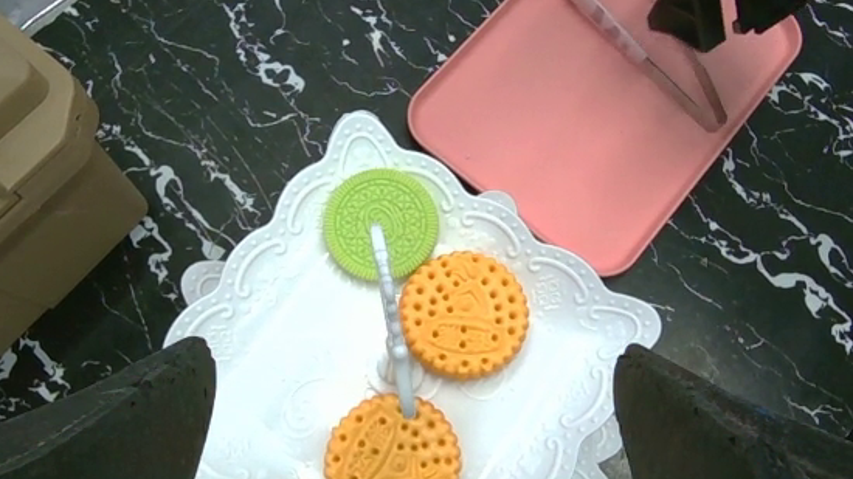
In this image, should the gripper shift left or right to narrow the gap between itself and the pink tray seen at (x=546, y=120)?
right

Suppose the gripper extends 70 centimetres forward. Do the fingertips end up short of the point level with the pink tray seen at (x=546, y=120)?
no

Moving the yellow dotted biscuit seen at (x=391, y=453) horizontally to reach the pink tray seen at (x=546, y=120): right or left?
right

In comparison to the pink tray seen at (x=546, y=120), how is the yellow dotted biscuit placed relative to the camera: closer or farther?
closer

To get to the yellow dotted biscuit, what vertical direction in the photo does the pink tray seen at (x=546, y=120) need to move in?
down

